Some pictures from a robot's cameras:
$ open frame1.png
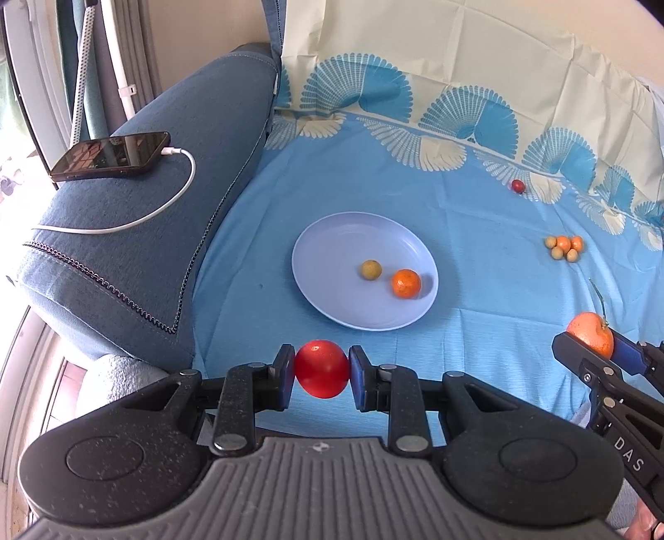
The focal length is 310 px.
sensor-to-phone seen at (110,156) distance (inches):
11
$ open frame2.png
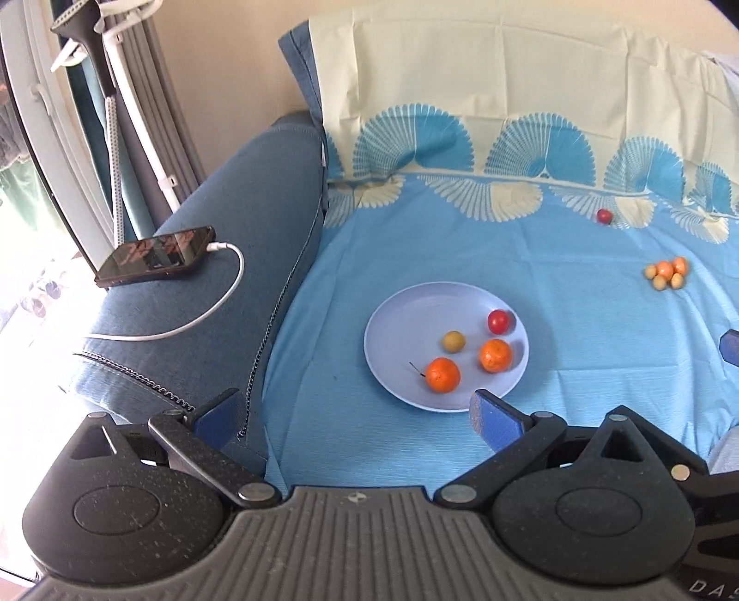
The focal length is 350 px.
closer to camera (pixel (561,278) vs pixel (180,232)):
pixel (180,232)
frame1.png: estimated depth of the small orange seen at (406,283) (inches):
15
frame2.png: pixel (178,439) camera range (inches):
3
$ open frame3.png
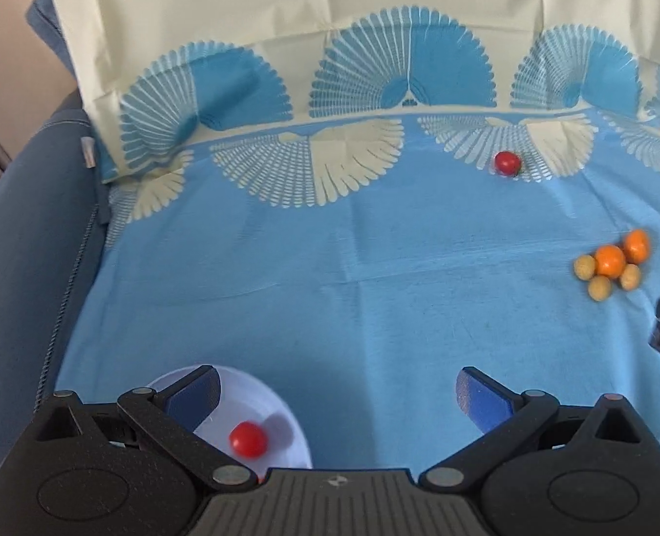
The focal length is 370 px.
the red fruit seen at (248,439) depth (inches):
10
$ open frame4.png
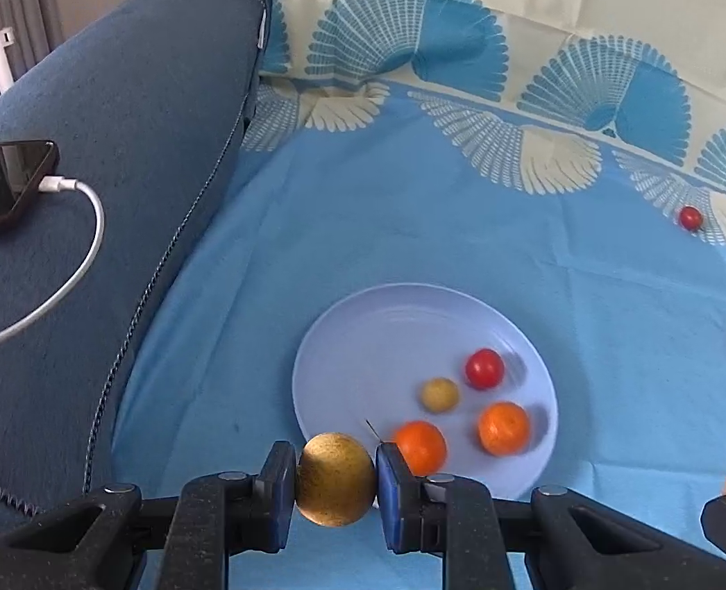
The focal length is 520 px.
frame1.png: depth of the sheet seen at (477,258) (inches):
18
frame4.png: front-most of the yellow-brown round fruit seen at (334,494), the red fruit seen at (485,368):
yellow-brown round fruit
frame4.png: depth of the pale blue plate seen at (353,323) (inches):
16
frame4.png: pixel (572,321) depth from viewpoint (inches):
18
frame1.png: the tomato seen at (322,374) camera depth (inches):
5
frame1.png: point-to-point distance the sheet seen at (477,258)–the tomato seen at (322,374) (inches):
17
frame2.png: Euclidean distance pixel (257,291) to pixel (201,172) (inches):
32
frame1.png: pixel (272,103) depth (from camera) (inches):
24
